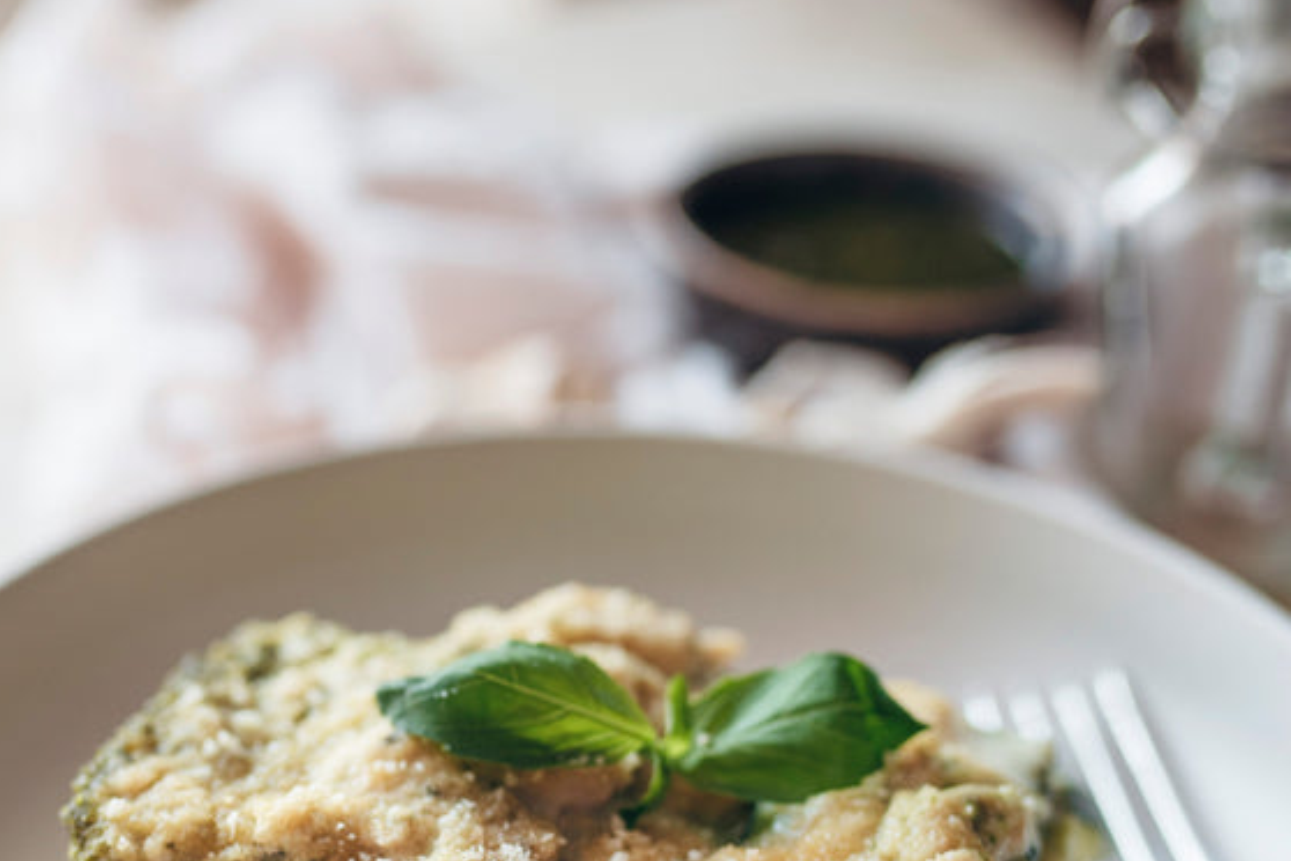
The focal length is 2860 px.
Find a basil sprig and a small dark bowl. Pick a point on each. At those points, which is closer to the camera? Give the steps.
Basil sprig: at (695, 734), depth ≈ 36.8 cm
Small dark bowl: at (866, 251), depth ≈ 53.6 cm
Compare the depths: 36.8 < 53.6
Closer to the camera: basil sprig
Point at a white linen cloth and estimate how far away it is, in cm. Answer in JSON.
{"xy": [371, 262], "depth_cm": 53.3}
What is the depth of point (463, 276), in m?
0.533
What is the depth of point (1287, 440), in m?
0.481
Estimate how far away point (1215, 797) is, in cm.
40.4
